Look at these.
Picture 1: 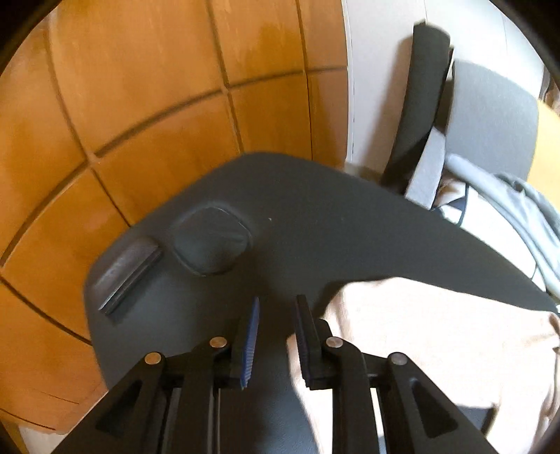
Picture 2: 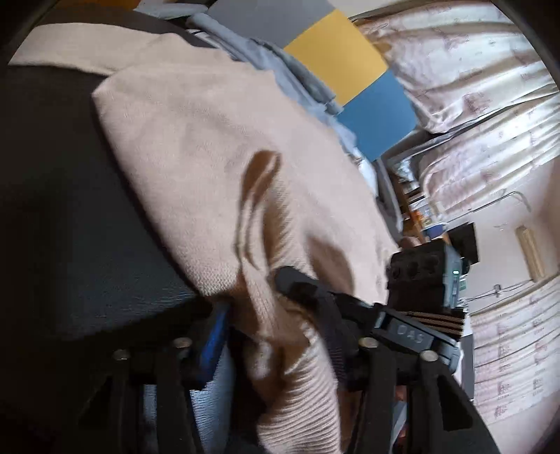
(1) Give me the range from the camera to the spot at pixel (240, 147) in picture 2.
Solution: 7.3in
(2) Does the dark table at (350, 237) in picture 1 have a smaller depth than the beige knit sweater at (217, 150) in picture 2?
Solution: no
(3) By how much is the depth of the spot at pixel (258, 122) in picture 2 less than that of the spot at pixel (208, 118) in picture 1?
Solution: 9.8in
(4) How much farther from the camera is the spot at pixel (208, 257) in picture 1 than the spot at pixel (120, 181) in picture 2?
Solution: 8.2in
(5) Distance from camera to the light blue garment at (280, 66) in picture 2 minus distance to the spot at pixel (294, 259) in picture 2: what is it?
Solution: 15.4in
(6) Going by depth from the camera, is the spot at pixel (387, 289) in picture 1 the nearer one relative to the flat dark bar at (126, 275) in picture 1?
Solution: yes
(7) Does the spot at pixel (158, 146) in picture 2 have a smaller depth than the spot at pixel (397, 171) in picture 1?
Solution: yes
